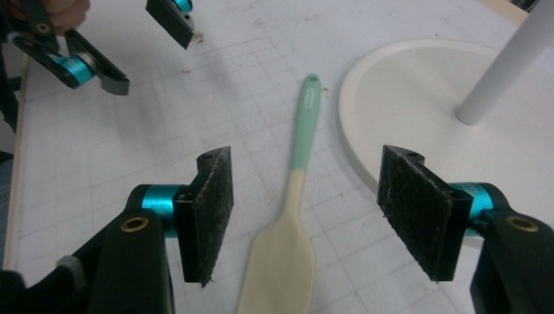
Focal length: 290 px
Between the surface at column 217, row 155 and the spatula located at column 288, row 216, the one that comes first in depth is the surface at column 217, row 155.
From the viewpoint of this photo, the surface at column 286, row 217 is 194 millimeters away.
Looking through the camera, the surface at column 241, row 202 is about 201 millimeters away.
